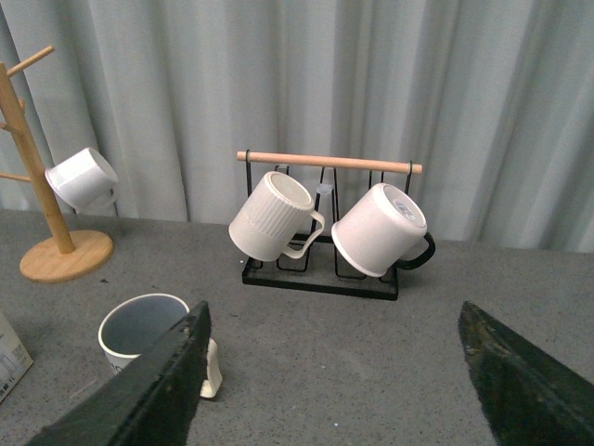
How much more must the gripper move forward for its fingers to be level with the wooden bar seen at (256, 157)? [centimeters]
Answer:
41.4 cm
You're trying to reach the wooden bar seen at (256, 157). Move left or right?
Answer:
left
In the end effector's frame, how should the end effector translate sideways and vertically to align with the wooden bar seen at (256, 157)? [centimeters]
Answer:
left 6.6 cm / down 10.2 cm
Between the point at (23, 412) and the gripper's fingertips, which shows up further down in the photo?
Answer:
the point at (23, 412)
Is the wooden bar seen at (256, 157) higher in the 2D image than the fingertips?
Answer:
yes
